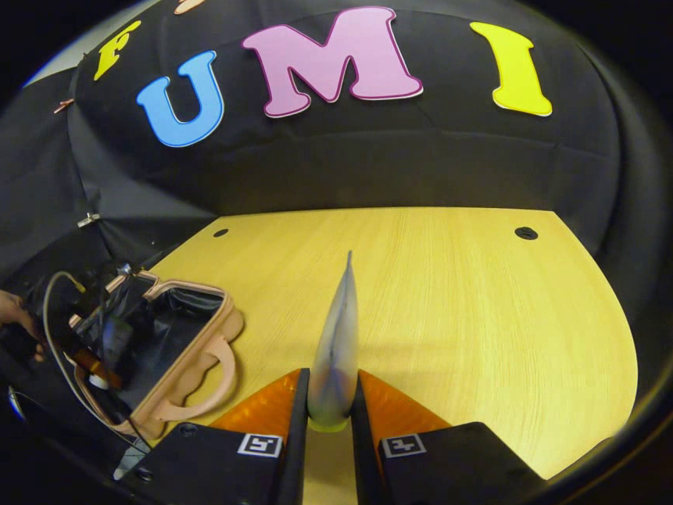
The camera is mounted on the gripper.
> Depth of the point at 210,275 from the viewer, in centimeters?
approx. 54.8 centimeters
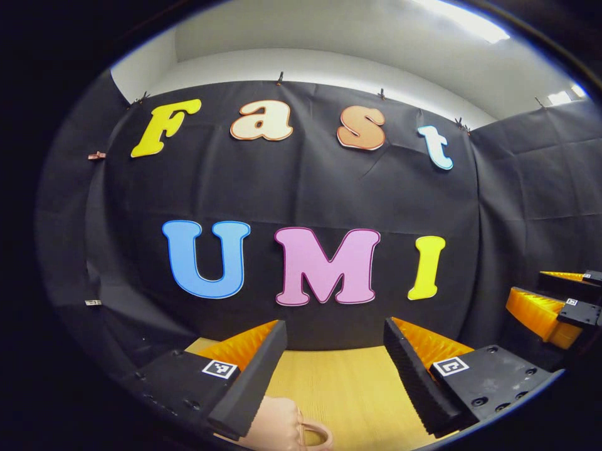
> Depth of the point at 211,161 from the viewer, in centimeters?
approx. 55.3 centimeters
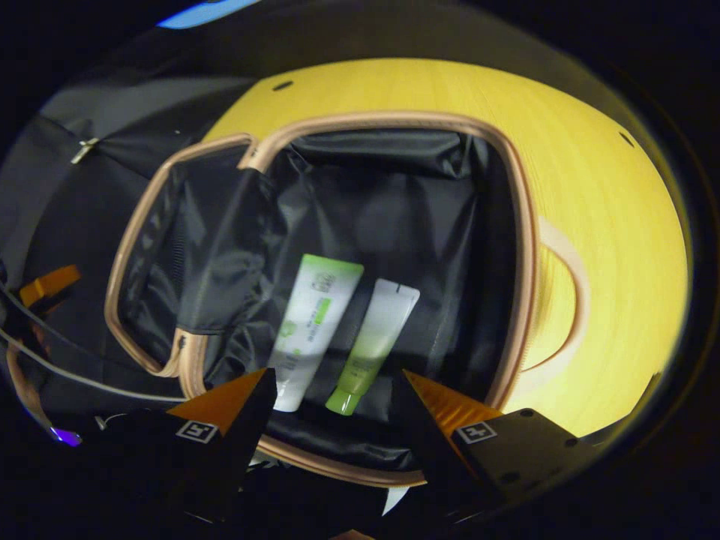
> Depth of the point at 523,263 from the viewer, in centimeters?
approx. 11.6 centimeters
